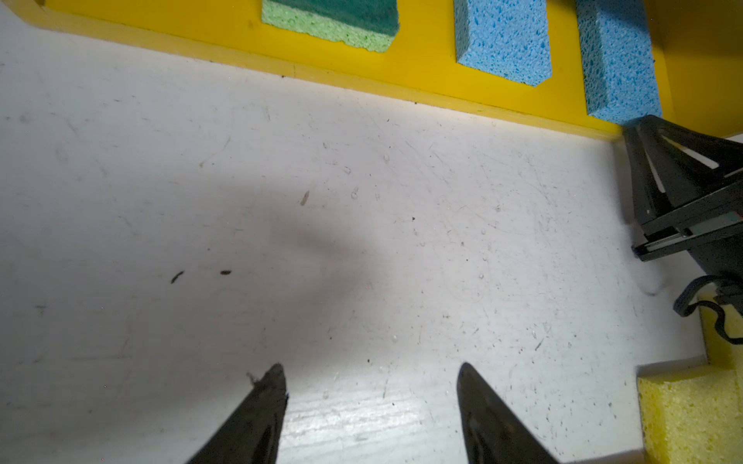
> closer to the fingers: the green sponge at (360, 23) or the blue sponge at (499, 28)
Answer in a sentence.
Considering the green sponge at (360, 23) and the blue sponge at (499, 28), the one nearest the gripper tips turns out to be the green sponge.
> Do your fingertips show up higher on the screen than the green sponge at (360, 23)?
No.
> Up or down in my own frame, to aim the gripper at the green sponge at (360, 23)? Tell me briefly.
The gripper should go up.
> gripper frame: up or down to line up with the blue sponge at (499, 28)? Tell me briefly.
Shift up.
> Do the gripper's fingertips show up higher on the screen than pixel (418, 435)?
Yes.
